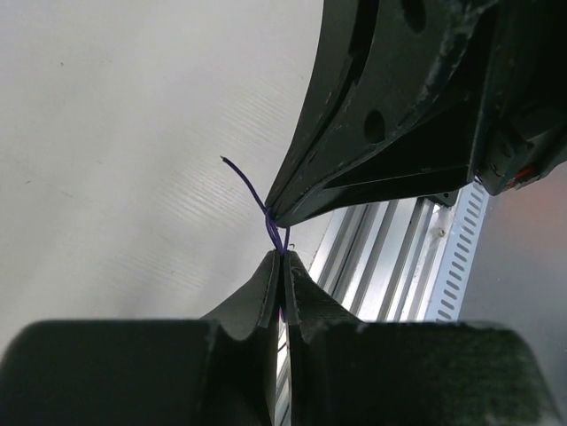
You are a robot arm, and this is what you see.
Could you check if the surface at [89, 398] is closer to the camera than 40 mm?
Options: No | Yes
Yes
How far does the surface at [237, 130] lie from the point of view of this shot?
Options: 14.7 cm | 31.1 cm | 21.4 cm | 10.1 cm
31.1 cm
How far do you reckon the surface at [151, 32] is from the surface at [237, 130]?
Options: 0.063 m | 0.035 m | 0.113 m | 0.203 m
0.113 m
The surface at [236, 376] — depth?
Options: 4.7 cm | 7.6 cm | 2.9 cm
4.7 cm
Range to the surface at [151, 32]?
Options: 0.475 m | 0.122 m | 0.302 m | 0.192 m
0.302 m
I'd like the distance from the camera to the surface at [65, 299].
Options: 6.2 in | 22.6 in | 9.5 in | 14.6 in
9.5 in
